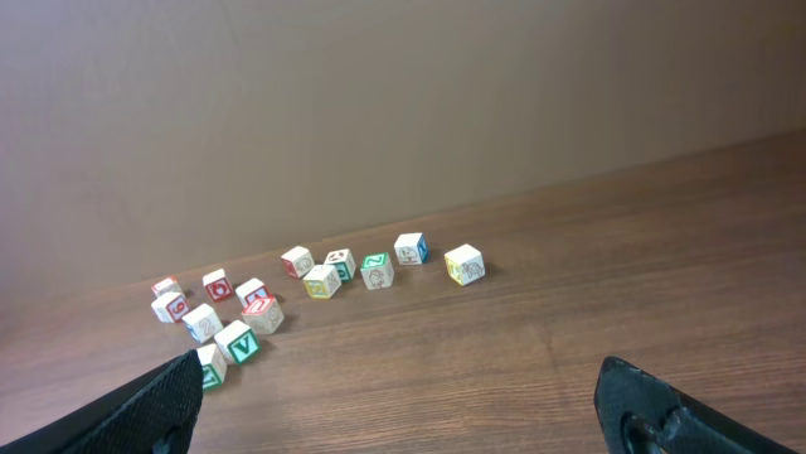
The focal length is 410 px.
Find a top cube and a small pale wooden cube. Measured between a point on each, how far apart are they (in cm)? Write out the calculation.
Top cube: pixel (409, 245), depth ≈ 49.7 cm
Small pale wooden cube: pixel (203, 322), depth ≈ 47.4 cm
Offset in the image plane ≈ 25.7 cm
Depth offset = 49.7 - 47.4 = 2.3 cm
Total distance = √(offset in the image plane² + depth offset²) = √(25.7² + 2.3²) = 25.8 cm
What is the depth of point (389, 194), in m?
0.630
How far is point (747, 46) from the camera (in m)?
0.522
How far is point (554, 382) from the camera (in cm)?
30.3
